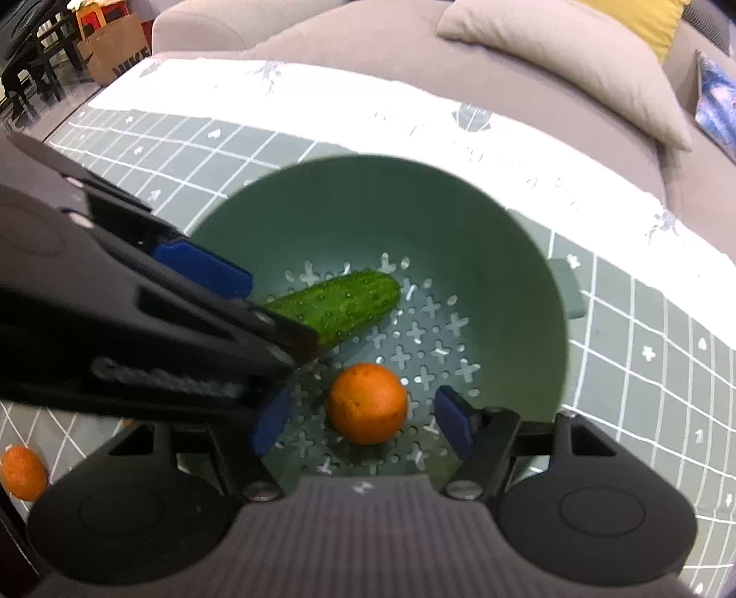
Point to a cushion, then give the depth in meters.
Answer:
[566,50], 0.330 meters

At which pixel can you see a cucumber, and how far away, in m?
(340, 305), 0.179 m

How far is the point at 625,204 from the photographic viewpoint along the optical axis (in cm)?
28.8

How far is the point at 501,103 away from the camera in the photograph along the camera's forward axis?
352 millimetres

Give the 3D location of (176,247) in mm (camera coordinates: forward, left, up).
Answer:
(125, 76, 26)

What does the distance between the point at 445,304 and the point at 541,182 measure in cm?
18.3

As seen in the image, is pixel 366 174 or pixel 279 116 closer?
pixel 366 174

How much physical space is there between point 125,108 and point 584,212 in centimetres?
63.2

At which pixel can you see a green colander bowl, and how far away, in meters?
[368,207], 0.209 meters

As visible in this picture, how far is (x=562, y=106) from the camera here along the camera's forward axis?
0.357m

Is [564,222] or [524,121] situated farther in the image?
[524,121]

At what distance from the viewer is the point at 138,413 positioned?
0.047m

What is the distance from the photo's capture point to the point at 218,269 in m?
0.148

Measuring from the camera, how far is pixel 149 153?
311 millimetres

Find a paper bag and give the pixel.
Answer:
(115, 46)

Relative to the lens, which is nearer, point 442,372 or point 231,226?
point 231,226

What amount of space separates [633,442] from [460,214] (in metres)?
0.215

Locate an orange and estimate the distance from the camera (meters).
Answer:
[366, 403], 0.171 meters

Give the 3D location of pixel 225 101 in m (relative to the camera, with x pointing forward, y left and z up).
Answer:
(0.349, 0.172, 0.260)

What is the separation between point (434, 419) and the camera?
20.2 cm

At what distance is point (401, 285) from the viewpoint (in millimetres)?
238

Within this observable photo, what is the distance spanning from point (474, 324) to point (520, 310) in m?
0.043
